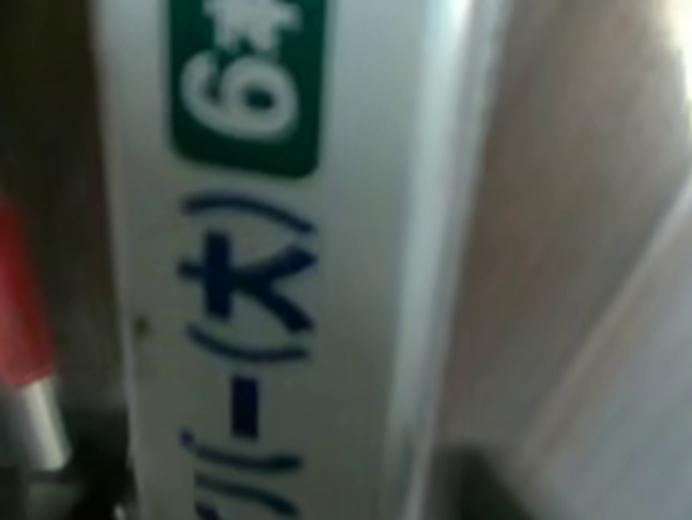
further back: point 567,487 or point 544,199 - Point 567,487.
point 103,233 distance from lens - 148 millimeters.
camera depth of point 549,424 - 174 millimeters.
more distant: point 539,61 or point 45,335 - Point 45,335.
